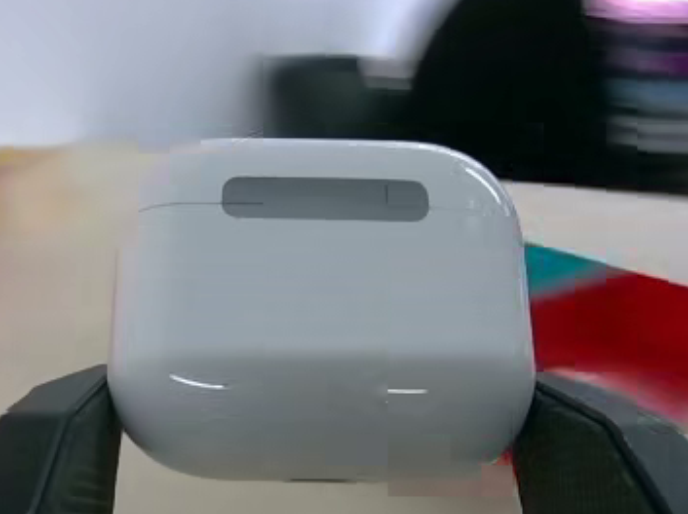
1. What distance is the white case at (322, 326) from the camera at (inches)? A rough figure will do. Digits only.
3
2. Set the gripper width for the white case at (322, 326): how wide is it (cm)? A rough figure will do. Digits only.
5
